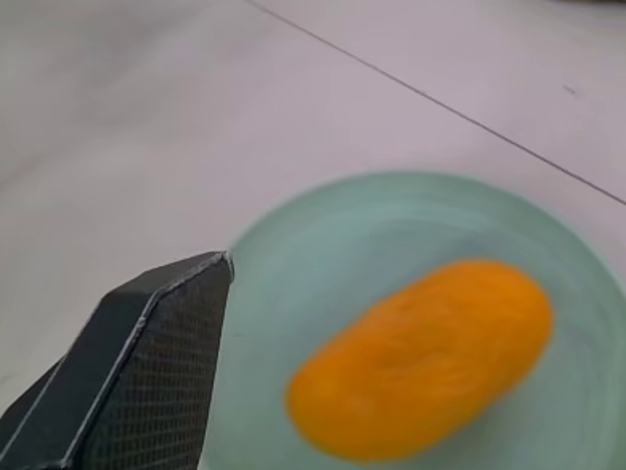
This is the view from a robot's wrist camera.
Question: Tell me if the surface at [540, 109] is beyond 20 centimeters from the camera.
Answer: Yes.

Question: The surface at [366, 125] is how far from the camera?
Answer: 37.3 centimeters.

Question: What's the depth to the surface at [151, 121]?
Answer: 37.8 centimeters.

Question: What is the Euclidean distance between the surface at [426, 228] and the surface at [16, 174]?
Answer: 22.3 centimeters.

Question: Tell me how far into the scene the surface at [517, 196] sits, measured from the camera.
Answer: 30.8 centimeters.

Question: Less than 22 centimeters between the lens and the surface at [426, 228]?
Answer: No.

